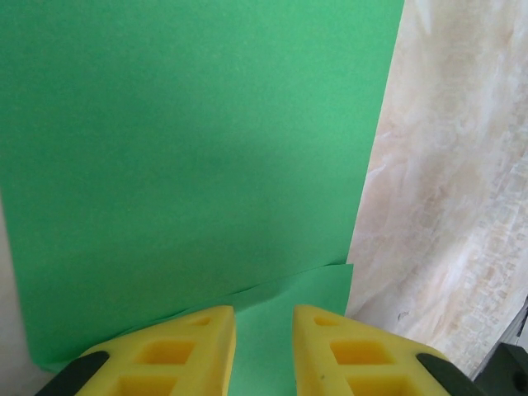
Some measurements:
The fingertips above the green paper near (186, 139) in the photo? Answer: No
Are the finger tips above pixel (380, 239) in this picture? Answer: No
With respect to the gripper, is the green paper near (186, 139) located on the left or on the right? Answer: Left
